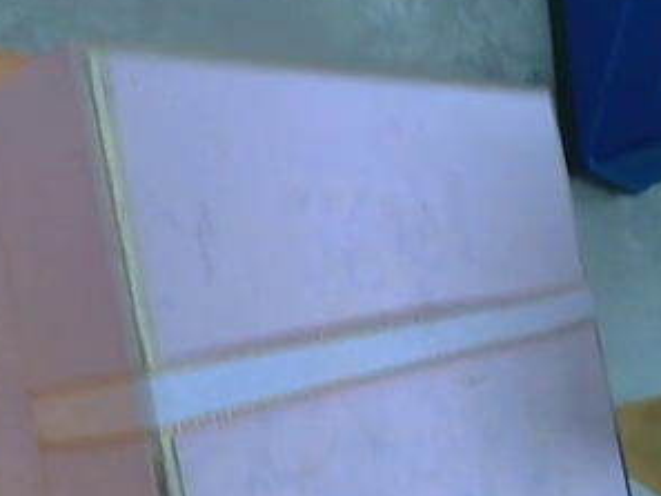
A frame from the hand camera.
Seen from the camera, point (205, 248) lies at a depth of 13.9 cm.
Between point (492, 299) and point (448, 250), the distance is 1.9 cm.
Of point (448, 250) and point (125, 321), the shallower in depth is point (125, 321).
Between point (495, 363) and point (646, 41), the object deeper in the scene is point (646, 41).
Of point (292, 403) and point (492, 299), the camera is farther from point (492, 299).
